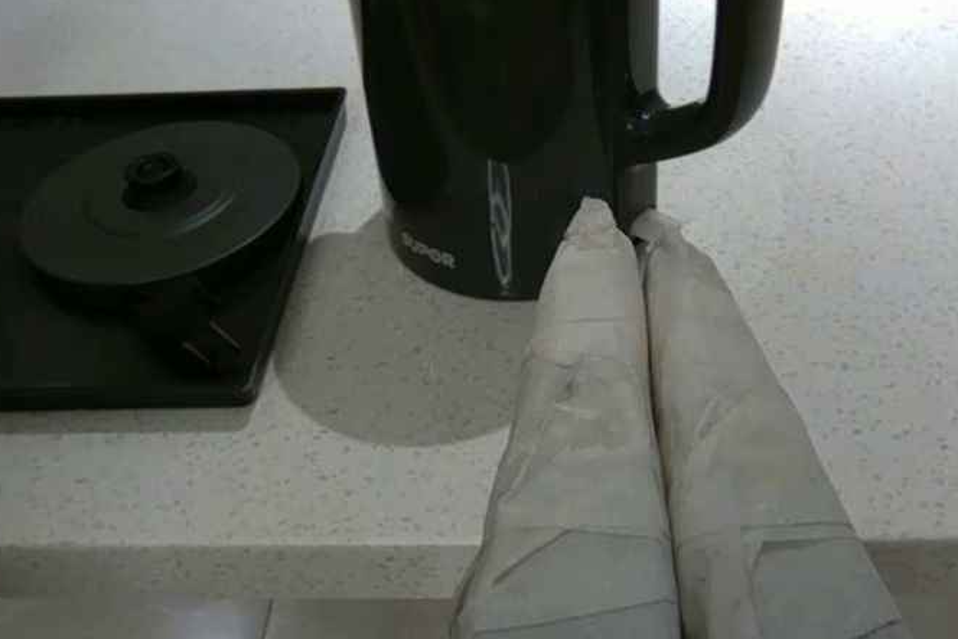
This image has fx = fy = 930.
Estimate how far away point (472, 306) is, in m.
0.427
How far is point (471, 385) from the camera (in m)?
0.394
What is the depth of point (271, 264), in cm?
44.3
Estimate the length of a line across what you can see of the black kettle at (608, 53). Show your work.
Physical span ≈ 16.3 cm
Opposite edges: (361, 53), (775, 53)
Span in pixels = 775 - 361 = 414 px
